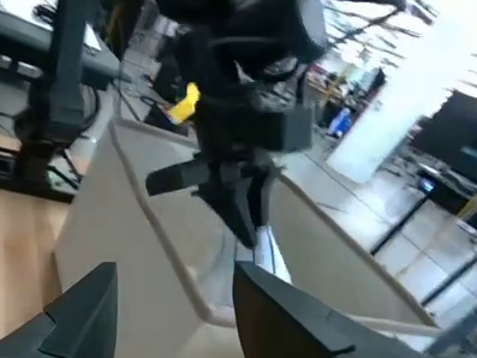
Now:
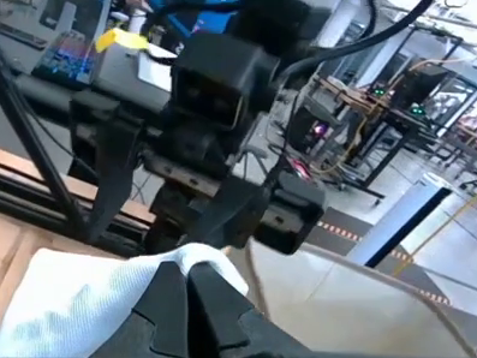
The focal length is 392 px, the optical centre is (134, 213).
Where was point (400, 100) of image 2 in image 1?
hidden
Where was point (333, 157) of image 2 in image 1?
hidden
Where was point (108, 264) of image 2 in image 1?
moved
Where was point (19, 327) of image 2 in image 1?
moved
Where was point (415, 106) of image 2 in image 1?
hidden
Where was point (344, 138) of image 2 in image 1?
hidden
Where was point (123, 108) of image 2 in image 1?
moved
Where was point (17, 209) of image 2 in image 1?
out of view
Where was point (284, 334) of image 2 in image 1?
on the gripper
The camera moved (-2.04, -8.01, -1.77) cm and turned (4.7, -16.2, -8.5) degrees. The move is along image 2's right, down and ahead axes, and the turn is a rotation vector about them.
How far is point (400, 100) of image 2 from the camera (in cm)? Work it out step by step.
Match in image 1: hidden, so can't triangulate
Estimated depth ~ 436.9 cm
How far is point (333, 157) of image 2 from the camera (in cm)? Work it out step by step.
Match in image 1: hidden, so can't triangulate
Estimated depth ~ 444.8 cm
